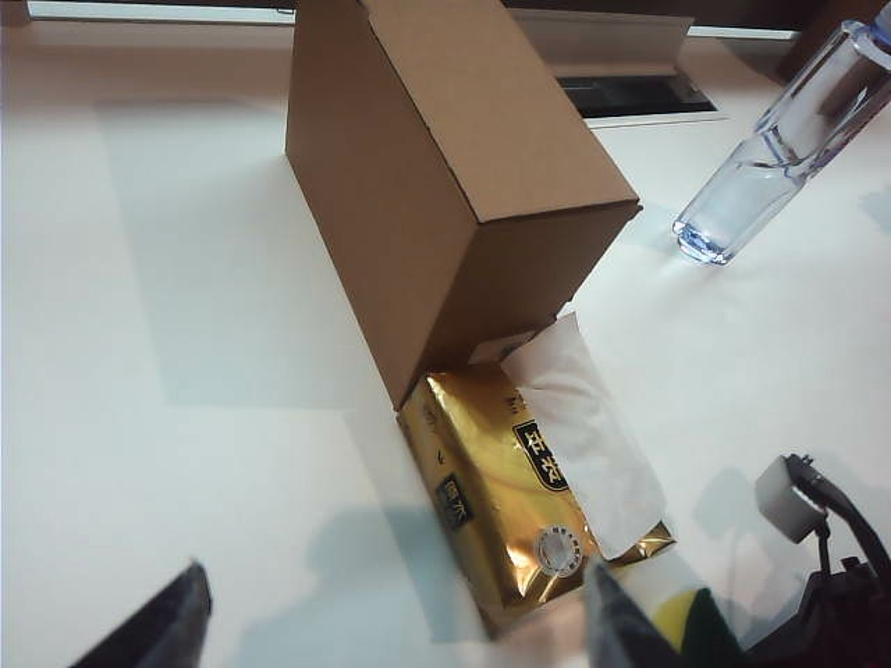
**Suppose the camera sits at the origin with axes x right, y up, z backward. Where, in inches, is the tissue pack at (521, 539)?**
(1.2, -4.0, -12.3)

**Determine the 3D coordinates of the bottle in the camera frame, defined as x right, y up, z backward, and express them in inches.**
(10.6, 6.8, -17.3)

